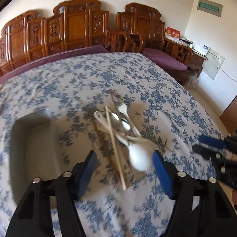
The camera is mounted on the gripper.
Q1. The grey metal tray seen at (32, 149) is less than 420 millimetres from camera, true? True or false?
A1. True

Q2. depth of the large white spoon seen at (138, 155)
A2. 204 millimetres

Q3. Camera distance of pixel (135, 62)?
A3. 551 millimetres

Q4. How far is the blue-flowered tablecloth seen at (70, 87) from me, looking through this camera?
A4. 361 millimetres

